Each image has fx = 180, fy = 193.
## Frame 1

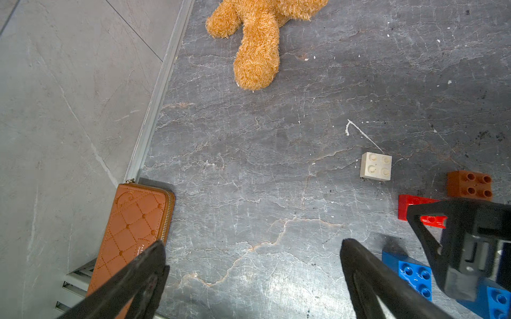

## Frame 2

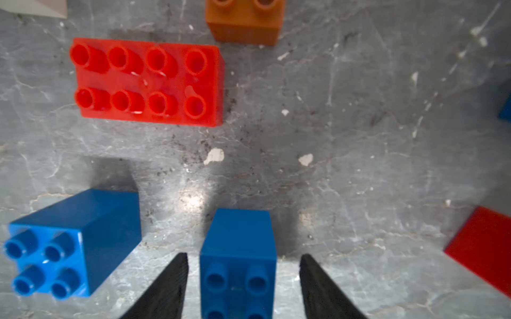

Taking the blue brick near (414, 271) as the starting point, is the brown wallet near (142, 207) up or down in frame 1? up
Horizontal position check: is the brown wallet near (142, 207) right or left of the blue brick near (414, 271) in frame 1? left
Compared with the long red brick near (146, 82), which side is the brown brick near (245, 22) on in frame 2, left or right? right
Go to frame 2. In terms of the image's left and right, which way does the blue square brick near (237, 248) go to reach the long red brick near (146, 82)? left
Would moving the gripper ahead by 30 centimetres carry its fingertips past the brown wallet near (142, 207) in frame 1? yes
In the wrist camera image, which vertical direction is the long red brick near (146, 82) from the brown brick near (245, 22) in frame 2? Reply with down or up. down
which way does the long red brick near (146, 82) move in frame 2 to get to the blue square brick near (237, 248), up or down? down
